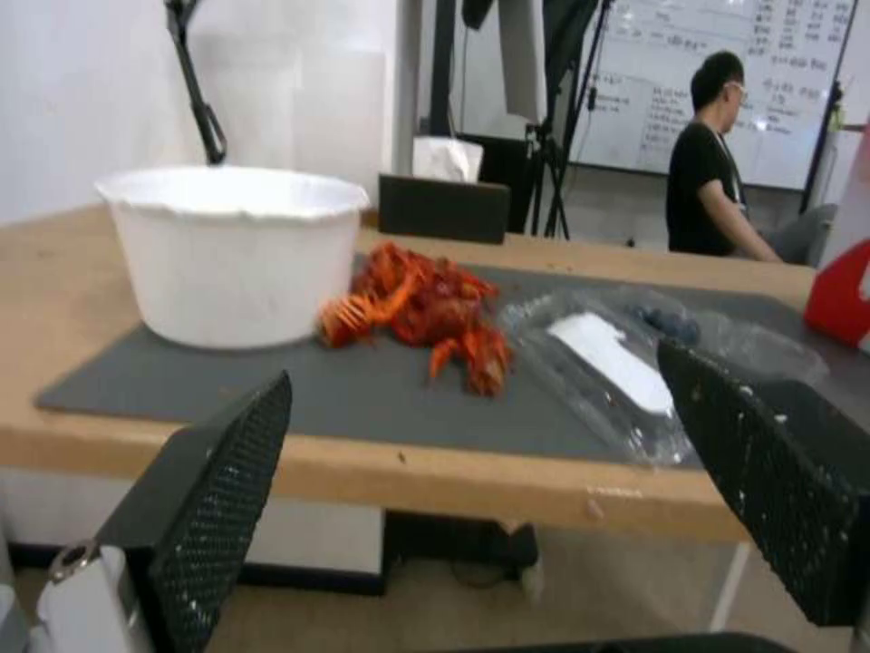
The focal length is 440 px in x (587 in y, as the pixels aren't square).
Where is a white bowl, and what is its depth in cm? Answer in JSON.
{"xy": [235, 255], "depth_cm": 32.9}
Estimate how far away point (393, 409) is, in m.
0.318
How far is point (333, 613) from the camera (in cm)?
110.4
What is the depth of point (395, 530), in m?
1.240
